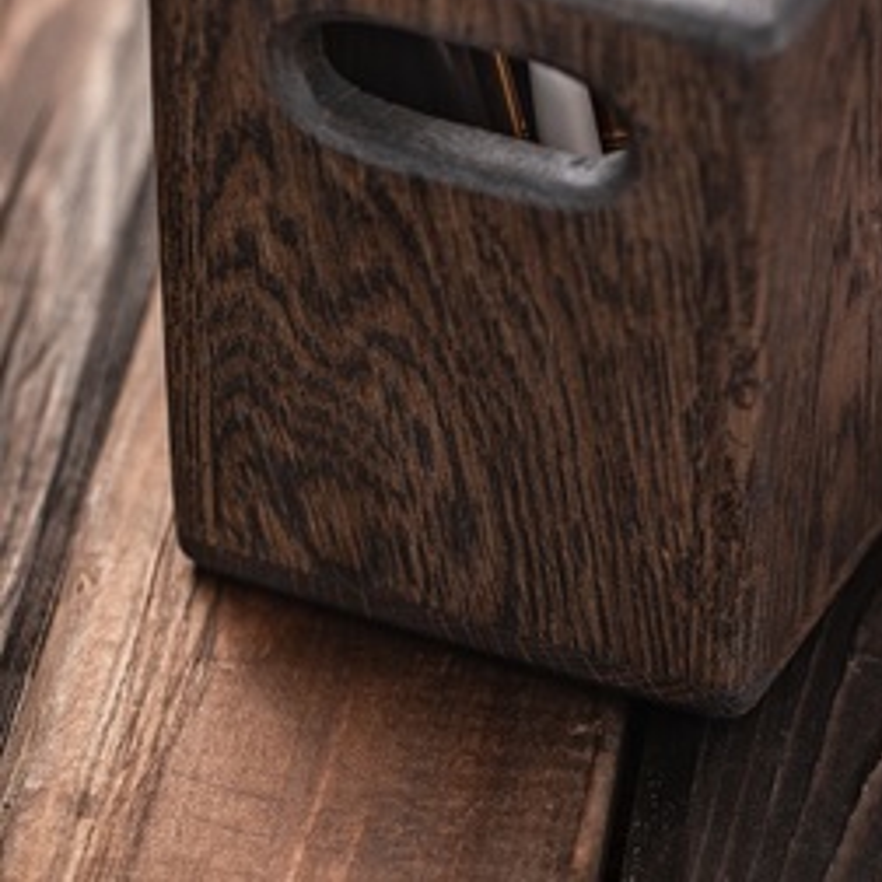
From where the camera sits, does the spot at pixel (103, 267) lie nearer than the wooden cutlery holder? No.
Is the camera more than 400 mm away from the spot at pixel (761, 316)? Yes.
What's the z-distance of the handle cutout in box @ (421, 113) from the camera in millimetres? 892 mm.
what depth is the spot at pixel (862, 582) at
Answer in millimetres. 939 mm.
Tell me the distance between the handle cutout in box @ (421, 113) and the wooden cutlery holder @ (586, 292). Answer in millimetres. 53 mm.
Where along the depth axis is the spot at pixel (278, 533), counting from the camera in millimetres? 917 mm.
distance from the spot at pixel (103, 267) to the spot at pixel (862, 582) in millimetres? 172 mm.
